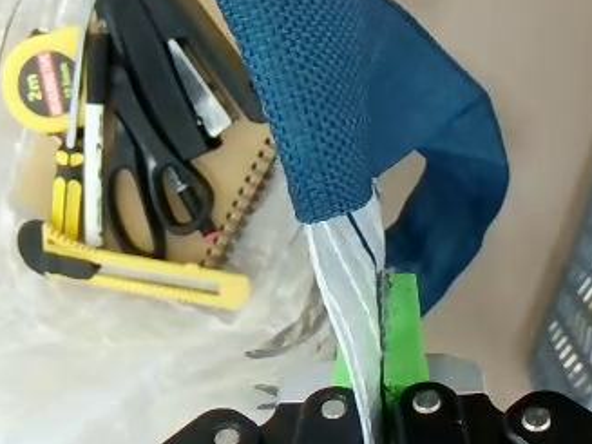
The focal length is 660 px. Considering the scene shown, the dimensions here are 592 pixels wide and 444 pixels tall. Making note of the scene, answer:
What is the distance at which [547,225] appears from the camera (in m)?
0.38

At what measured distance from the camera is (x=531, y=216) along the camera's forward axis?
380mm

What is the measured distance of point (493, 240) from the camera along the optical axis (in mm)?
383

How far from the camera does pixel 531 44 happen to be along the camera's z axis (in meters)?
0.36

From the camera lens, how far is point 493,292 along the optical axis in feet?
1.28

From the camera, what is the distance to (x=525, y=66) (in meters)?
0.37

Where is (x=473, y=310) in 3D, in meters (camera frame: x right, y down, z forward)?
(0.108, 0.056, 0.392)

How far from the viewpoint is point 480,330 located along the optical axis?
39.3 cm

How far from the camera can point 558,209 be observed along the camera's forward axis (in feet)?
1.24

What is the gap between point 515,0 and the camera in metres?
0.36
